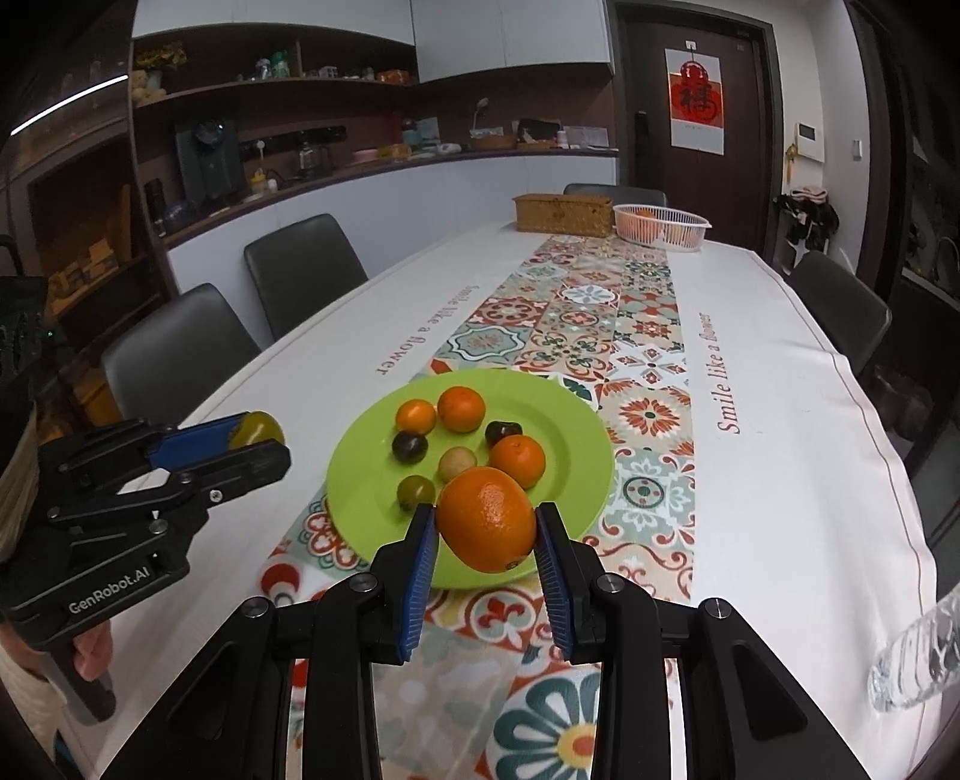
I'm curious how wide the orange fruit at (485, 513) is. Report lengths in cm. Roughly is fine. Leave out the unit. 3
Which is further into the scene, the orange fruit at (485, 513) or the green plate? green plate
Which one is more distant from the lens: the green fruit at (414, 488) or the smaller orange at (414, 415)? smaller orange
